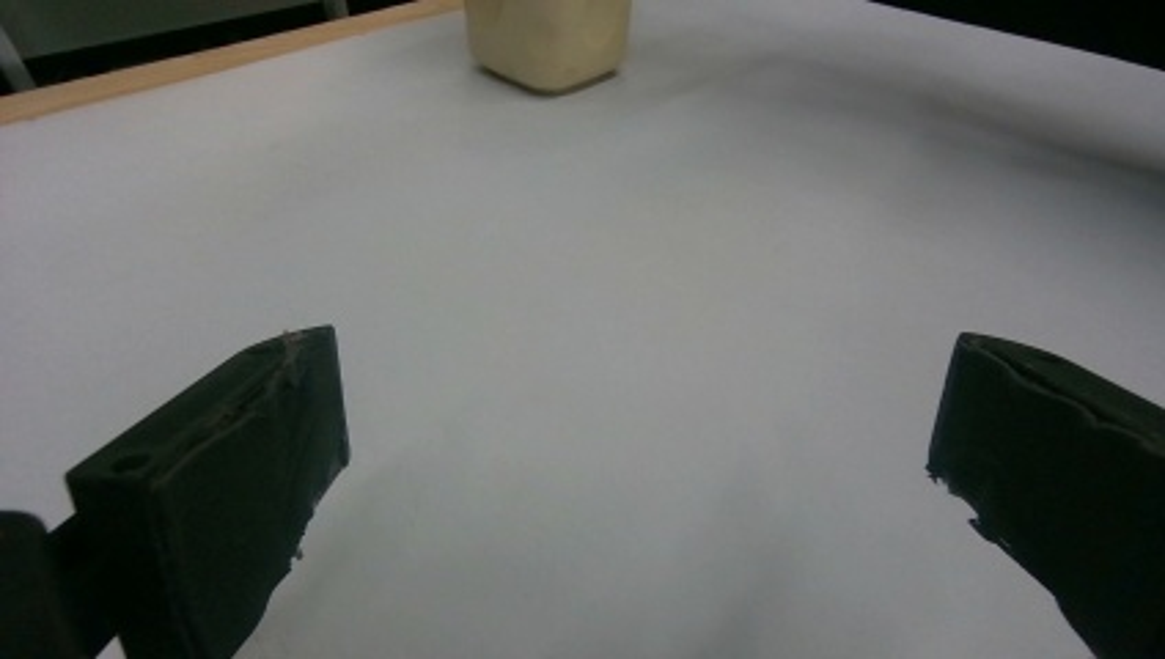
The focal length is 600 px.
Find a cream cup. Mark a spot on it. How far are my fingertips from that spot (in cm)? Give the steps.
Where the fingertips would meet: at (633, 369), depth ≈ 11.4 cm
Cream cup: at (550, 42), depth ≈ 33.4 cm
Forward = object depth − fingertip depth = 33.4 − 11.4 = 22.0 cm
Right of the fingertips ≈ -2.8 cm
Down from the fingertips ≈ -16.9 cm
Straight-line distance = √(forward² + right² + down²) = √(22.0² + (-2.8)² + (-16.9)²) = 27.9 cm
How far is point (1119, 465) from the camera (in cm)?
6.2
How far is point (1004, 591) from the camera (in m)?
0.155
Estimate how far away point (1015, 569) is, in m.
0.160
